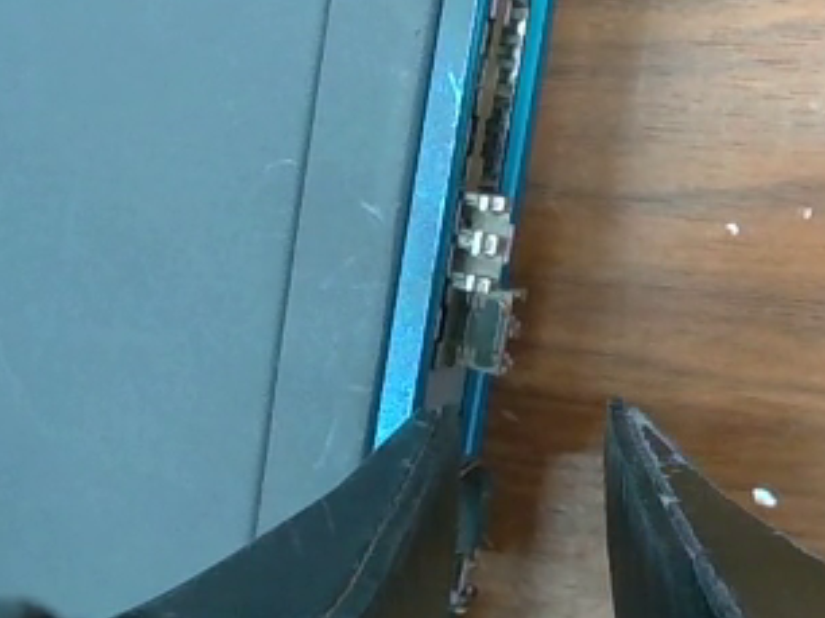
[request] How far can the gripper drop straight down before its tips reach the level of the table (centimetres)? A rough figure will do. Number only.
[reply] 3
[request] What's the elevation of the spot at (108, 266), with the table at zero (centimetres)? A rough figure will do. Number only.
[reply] 4
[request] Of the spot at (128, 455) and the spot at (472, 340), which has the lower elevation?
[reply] spot at (472, 340)
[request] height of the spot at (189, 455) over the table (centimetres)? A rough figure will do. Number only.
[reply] 4
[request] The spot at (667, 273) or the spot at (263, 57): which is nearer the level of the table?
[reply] spot at (667, 273)
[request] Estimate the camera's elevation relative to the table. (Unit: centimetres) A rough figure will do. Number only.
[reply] 17
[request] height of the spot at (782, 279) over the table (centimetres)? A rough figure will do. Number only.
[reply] 0
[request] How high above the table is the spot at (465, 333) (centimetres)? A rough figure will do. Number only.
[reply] 2
